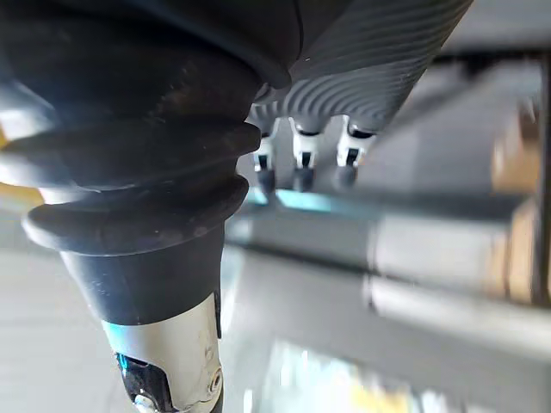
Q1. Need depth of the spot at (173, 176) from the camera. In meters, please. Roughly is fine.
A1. 0.05m

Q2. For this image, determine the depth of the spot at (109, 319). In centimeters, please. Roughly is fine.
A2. 6cm

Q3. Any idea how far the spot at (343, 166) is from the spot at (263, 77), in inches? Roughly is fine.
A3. 5in

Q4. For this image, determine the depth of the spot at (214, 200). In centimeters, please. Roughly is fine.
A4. 6cm

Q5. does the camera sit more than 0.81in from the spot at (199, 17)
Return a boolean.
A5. True

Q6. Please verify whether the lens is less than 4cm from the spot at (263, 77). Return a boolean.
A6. False

